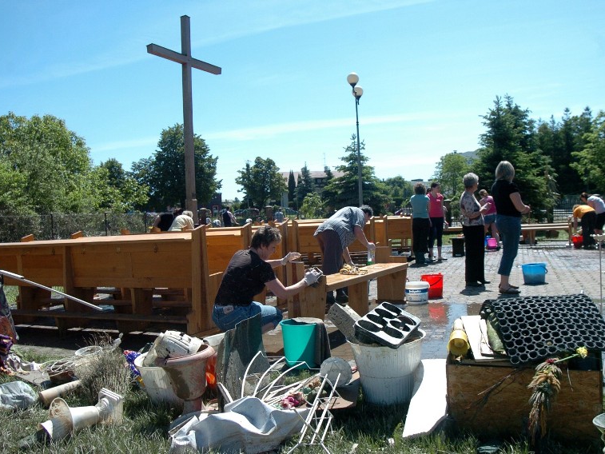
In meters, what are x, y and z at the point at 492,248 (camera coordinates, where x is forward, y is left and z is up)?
(15.39, -5.25, -0.61)

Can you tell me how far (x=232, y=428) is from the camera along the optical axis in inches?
133

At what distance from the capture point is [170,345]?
13.3ft

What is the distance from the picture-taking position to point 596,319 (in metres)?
3.52

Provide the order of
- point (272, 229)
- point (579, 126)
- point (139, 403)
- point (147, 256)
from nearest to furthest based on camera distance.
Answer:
point (139, 403) < point (272, 229) < point (147, 256) < point (579, 126)

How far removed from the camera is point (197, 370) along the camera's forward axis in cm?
401

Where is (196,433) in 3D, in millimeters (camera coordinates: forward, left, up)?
(3418, 650, -1263)

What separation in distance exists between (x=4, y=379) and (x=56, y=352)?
4.61ft

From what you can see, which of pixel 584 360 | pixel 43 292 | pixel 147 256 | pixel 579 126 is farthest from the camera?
pixel 579 126

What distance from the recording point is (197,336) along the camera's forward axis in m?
6.23

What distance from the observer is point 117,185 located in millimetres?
78294

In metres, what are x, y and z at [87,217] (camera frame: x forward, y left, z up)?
(24.12, 9.26, 0.43)

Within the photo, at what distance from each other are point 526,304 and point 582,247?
42.9ft

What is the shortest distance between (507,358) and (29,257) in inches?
275

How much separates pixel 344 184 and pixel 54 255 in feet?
104

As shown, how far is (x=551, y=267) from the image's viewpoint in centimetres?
1114

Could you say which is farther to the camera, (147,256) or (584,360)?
(147,256)

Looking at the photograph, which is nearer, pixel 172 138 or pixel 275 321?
pixel 275 321

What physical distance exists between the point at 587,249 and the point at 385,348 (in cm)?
1286

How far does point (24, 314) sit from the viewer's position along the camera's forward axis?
25.1ft

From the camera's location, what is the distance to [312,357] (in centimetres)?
495

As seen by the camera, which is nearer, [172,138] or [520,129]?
[520,129]

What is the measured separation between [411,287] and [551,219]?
22759 millimetres
